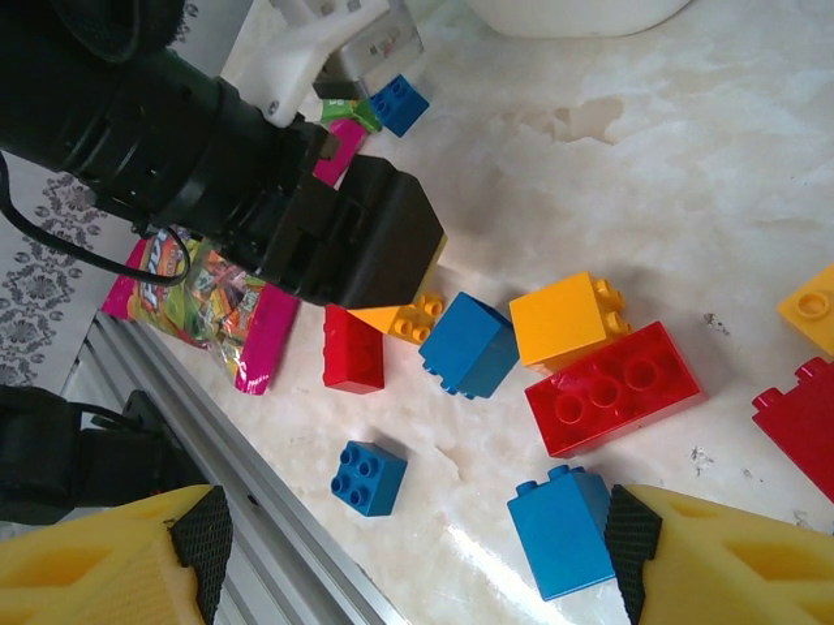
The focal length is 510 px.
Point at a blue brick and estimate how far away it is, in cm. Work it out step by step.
Pixel: (471, 348)
Edges: (443, 387), (498, 313)
Size in the image = √((498 - 443)² + (387 - 313)²) = 92 px
Real size ≈ 4.4 cm
Depth = focal length × real size / size in the image = 510 × 4.4 / 92 = 24.4 cm
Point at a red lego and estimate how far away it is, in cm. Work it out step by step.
Pixel: (601, 397)
Edges: (539, 425), (682, 360)
Size in the image = √((682 - 539)² + (425 - 360)²) = 157 px
Real size ≈ 6.3 cm
Depth = focal length × real size / size in the image = 510 × 6.3 / 157 = 20.5 cm
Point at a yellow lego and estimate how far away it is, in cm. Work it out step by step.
Pixel: (566, 319)
Edges: (518, 342), (623, 300)
Size in the image = √((623 - 518)² + (342 - 300)²) = 113 px
Real size ≈ 4.9 cm
Depth = focal length × real size / size in the image = 510 × 4.9 / 113 = 22.1 cm
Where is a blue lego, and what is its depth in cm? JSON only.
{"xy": [560, 514], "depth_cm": 19.6}
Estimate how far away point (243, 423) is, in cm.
39.5
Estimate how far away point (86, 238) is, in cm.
63.3
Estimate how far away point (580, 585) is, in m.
0.18
